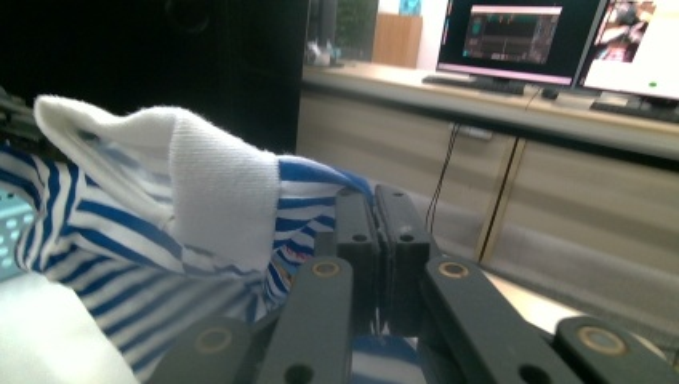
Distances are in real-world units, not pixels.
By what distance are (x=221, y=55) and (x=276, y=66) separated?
0.760ft

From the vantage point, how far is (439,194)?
1.552 m

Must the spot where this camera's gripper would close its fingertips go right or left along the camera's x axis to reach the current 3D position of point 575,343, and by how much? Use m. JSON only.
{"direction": "right", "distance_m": 0.027}

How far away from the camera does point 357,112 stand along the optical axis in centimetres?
164.4

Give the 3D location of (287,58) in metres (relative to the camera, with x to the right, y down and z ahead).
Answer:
(-0.204, -0.523, 1.368)

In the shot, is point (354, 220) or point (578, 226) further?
point (578, 226)

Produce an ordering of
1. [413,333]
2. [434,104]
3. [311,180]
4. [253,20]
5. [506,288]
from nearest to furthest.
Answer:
[413,333] → [311,180] → [506,288] → [434,104] → [253,20]

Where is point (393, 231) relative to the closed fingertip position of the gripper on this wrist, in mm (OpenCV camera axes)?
(4, 3, -29)

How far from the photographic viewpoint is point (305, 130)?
6.097 feet

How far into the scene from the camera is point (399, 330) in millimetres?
81

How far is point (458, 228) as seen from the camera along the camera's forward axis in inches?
65.19

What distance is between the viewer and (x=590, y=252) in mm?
1385

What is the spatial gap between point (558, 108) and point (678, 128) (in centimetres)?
32.0

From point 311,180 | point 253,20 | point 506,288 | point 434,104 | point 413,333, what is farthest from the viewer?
point 253,20

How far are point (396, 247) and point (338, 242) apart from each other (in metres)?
0.013

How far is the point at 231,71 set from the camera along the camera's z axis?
1438mm

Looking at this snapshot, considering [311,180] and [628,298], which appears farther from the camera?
[628,298]

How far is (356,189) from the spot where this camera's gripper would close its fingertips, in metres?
0.011

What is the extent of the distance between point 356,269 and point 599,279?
174.0 centimetres

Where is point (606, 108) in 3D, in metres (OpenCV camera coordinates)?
(0.960, -0.299, 1.240)

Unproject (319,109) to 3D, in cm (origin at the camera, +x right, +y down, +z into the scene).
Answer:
(-10.0, -41.3, 176.5)

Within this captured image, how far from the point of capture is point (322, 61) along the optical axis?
1.795m

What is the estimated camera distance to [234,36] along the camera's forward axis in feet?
4.580

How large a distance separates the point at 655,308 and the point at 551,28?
1.175 metres

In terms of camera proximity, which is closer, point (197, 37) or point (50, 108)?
point (50, 108)

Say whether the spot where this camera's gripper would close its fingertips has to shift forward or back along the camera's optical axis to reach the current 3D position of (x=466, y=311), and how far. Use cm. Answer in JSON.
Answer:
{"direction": "back", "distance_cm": 5.4}

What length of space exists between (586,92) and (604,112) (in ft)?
0.866
